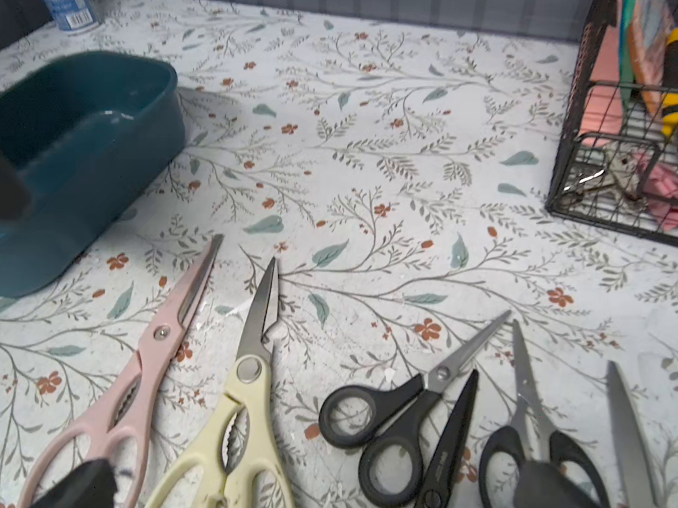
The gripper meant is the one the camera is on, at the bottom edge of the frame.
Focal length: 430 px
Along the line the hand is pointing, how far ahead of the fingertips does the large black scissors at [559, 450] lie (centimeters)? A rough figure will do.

9 centimeters.

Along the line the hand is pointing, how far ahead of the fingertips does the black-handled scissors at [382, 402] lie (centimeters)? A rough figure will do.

12 centimeters.

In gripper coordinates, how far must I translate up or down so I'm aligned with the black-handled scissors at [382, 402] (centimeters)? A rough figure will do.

Down by 10 centimeters.

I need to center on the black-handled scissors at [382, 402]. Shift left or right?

Right.

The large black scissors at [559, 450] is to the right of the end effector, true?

Yes.

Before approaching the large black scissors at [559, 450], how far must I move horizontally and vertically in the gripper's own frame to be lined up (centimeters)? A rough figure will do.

Right by 12 centimeters, then down by 10 centimeters.

